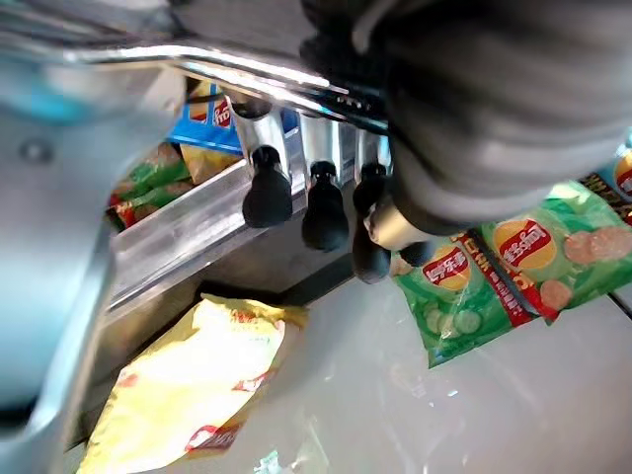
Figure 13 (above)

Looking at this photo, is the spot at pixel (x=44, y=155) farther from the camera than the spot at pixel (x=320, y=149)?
No.

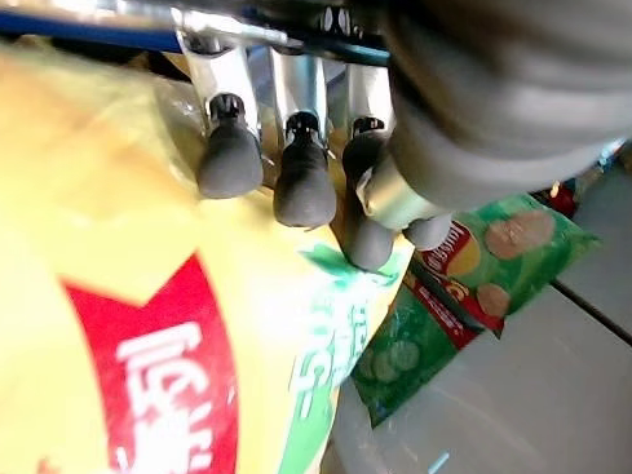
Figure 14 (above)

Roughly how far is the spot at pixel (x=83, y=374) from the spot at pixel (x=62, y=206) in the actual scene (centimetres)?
3.6 cm.

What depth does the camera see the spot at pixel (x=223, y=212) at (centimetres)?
10.7 cm.

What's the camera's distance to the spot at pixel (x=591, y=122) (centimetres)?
5.7 cm.

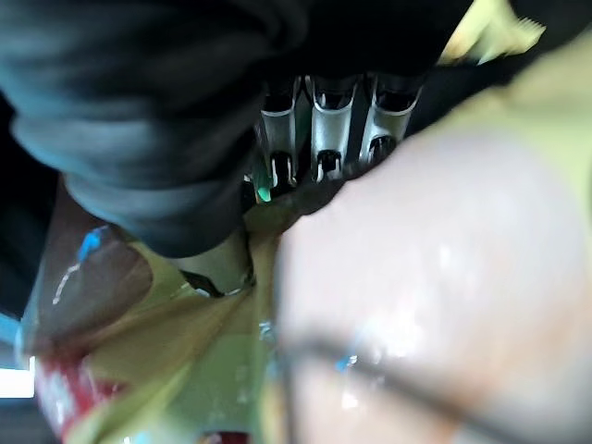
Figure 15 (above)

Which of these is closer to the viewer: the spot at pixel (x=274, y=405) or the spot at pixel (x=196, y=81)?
The spot at pixel (x=196, y=81).

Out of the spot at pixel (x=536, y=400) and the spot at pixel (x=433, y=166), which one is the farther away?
The spot at pixel (x=433, y=166).

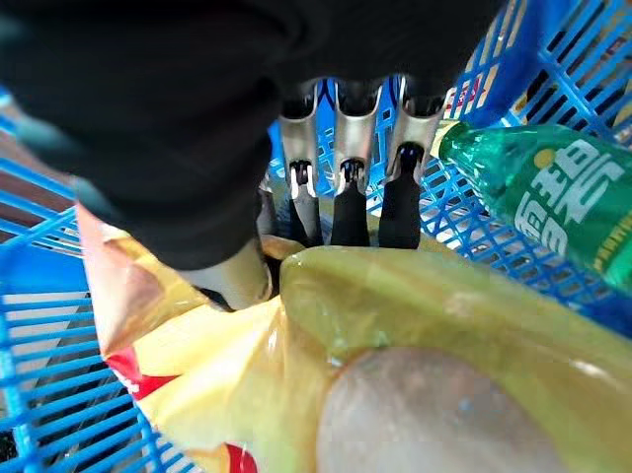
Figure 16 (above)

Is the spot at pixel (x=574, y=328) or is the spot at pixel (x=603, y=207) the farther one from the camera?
The spot at pixel (x=603, y=207).

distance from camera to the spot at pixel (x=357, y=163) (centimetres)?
12.6 cm.

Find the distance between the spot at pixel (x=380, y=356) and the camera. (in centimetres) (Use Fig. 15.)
9.0 cm.

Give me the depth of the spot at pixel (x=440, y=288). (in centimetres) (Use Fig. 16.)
10.0 cm.

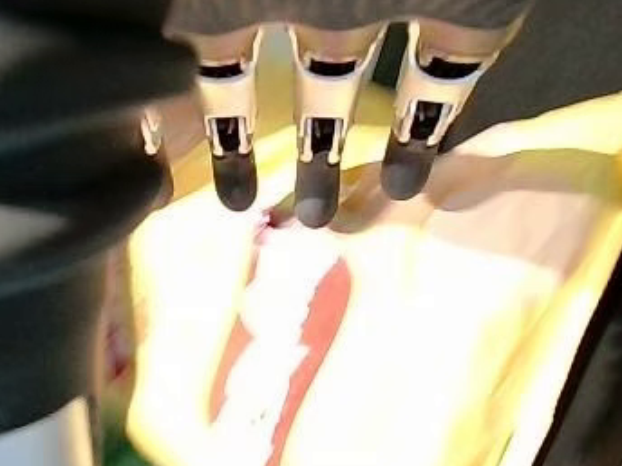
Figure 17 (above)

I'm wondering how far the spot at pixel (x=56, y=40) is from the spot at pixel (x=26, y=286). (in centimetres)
2.6 cm.

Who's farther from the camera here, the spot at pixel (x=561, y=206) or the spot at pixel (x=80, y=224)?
The spot at pixel (x=561, y=206).

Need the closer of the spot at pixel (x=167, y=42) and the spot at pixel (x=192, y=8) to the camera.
The spot at pixel (x=167, y=42).

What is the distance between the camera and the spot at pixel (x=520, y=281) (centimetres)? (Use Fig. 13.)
39.1 cm.

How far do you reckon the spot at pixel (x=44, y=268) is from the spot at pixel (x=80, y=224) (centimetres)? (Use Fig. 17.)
0.6 cm.

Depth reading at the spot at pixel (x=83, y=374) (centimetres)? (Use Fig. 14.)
7.5 cm.

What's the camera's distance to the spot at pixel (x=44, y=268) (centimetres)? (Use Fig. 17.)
5.9 cm.

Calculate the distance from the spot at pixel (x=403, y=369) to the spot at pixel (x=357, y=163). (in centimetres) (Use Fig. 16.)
7.9 cm.

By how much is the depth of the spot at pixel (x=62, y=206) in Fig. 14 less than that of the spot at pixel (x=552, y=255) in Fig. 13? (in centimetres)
28.3 cm.

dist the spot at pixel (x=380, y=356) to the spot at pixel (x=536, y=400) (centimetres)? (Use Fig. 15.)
4.1 cm.

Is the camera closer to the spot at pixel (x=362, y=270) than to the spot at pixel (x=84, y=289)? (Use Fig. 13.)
No.

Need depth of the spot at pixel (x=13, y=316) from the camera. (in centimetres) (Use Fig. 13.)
5.5 cm.

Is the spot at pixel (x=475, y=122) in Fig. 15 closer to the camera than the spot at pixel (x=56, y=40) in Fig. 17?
No.

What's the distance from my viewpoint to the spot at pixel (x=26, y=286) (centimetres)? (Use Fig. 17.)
6.0 cm.

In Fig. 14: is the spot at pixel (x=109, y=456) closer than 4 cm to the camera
No.

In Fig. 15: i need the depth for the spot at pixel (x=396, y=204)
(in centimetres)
10.1 cm.

